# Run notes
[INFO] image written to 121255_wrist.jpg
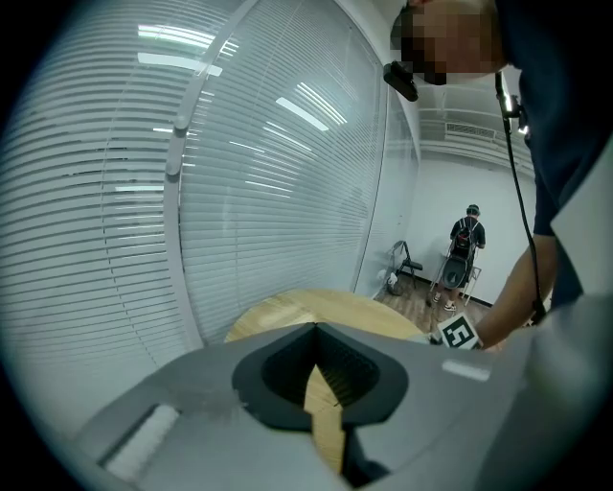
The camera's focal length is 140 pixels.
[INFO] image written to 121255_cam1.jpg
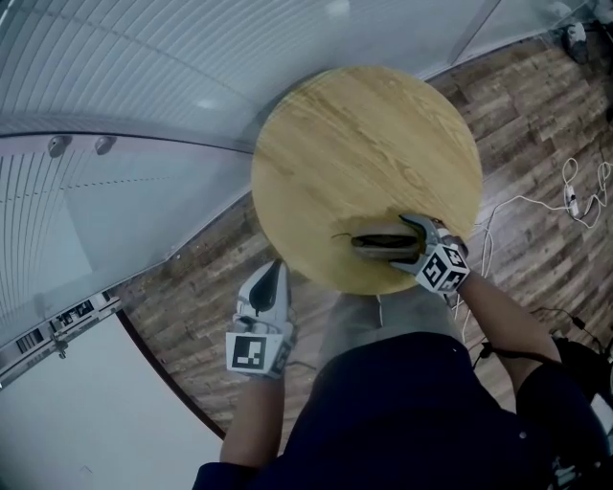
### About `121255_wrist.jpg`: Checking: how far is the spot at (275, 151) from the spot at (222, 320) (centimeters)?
56.5 cm

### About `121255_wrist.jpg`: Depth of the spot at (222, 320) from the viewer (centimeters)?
40.4 cm

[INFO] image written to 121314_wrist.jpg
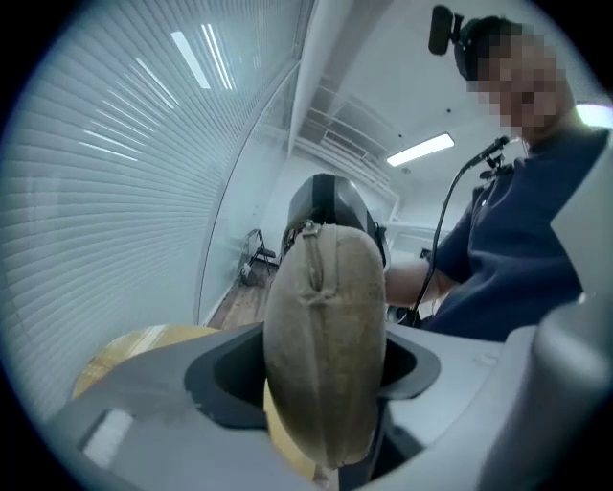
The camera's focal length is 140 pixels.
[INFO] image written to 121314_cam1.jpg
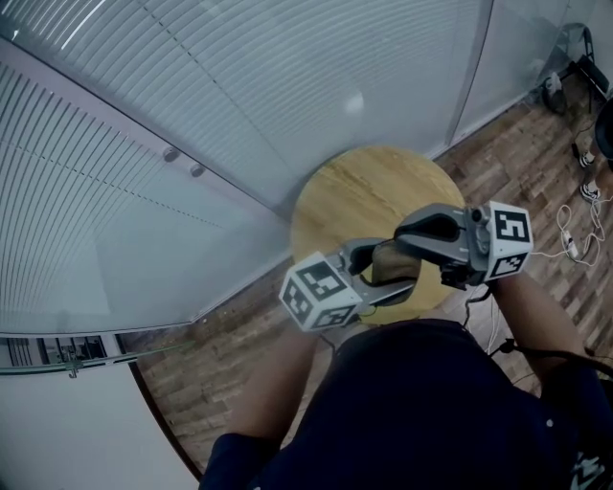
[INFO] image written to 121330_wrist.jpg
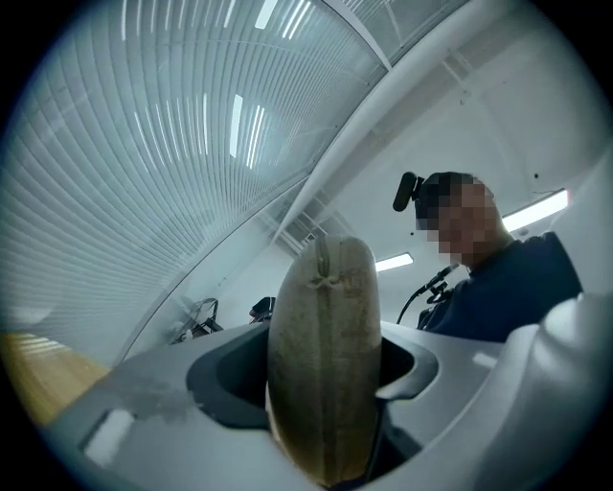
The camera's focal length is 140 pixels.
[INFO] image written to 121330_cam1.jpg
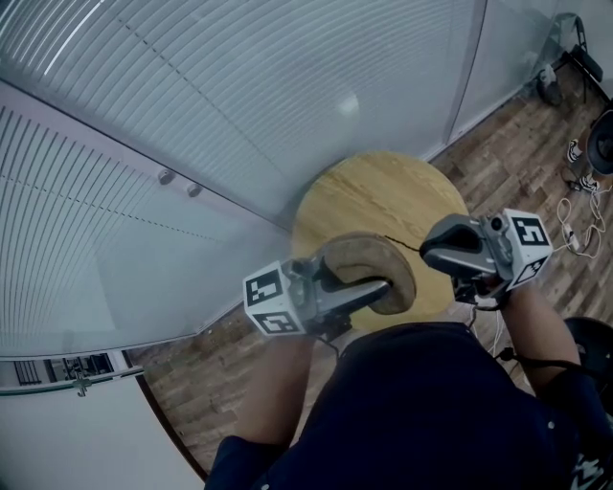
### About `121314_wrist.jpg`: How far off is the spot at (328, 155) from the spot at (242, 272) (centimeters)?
276.9 cm

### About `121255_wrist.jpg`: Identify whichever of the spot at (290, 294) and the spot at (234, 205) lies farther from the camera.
the spot at (290, 294)

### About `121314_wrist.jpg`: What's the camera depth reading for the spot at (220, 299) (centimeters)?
147.9 cm

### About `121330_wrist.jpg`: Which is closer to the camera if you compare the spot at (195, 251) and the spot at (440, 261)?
the spot at (195, 251)

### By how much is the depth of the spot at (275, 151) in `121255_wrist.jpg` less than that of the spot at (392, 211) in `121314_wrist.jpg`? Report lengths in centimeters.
282.9 cm

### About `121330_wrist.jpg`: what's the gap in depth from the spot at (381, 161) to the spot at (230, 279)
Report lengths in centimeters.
53.2 cm

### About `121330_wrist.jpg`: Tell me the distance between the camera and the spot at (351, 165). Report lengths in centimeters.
204.0 cm

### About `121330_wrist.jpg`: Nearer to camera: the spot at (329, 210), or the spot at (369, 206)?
the spot at (369, 206)

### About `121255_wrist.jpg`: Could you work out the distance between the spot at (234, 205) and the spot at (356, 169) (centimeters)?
65.7 cm

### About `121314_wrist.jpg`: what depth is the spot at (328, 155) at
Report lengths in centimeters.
268.1 cm

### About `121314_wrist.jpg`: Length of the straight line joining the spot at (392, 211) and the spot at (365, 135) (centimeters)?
187.7 cm

